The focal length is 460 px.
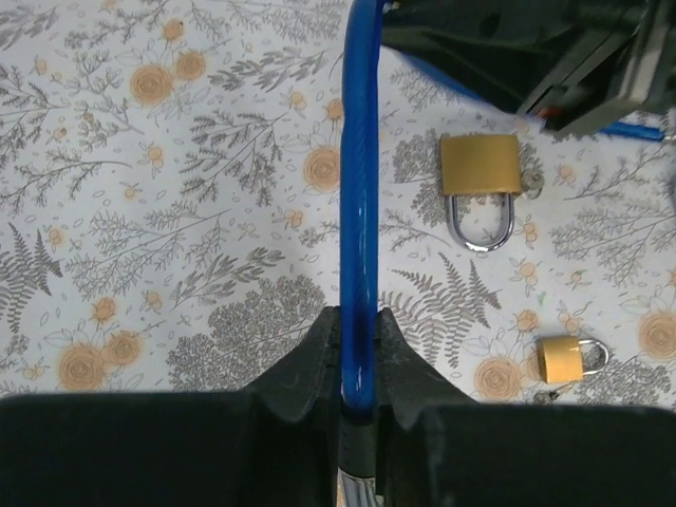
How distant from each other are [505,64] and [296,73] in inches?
11.12

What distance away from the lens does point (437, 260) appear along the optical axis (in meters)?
0.393

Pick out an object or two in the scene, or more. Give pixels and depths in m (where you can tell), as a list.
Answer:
- large brass padlock (481,167): 0.381 m
- small brass padlock (560,359): 0.365 m
- cable (360,158)

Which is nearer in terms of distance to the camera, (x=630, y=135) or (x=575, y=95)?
(x=575, y=95)

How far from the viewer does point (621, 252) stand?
0.380 m

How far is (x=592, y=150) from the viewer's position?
39.0 centimetres

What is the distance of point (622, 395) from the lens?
1.213 ft

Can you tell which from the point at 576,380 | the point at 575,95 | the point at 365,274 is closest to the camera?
the point at 365,274

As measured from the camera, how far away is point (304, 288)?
0.401m

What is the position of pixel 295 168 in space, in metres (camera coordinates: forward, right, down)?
(0.411, -0.038, -0.076)

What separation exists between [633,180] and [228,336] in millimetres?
382

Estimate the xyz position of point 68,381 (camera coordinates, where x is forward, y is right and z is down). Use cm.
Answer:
(41.1, -23.8, 11.4)

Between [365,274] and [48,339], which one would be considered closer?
[365,274]

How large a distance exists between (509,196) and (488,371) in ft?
0.496

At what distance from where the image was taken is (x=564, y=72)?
0.500ft

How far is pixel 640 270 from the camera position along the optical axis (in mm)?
378

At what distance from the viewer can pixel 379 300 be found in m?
0.394

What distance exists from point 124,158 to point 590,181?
42.1 cm
